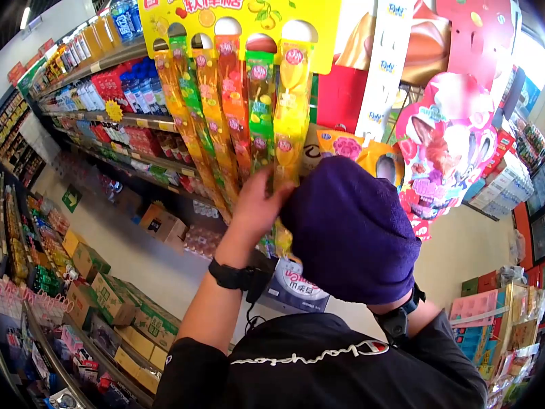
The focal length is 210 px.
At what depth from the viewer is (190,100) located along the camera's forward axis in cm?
31.8

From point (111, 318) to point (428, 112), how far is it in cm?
167.2

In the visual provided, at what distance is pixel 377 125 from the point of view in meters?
0.245

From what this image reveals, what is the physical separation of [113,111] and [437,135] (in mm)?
1139

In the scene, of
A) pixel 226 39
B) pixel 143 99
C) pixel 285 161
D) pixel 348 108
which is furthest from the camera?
pixel 143 99

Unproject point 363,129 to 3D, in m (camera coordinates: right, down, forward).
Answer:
(0.128, -0.105, 0.260)

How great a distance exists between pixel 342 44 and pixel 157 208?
4.932 ft

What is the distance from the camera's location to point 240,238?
1.012 ft

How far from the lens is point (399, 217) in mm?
176

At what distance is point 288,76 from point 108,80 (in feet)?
2.773

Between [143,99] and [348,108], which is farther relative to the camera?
[143,99]

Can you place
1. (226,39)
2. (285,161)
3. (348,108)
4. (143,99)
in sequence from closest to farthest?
1. (226,39)
2. (348,108)
3. (285,161)
4. (143,99)

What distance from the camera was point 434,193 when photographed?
0.795 ft

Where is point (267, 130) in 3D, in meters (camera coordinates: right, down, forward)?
(-0.008, -0.120, 0.323)

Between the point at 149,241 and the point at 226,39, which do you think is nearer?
the point at 226,39

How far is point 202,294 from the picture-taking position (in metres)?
0.303

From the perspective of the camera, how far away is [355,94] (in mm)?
247

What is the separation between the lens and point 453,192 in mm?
234

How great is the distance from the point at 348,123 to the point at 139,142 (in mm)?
1028

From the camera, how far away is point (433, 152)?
205 millimetres

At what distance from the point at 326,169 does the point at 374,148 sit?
0.353ft

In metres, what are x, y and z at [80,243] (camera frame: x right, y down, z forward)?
(-1.749, 0.381, 1.276)
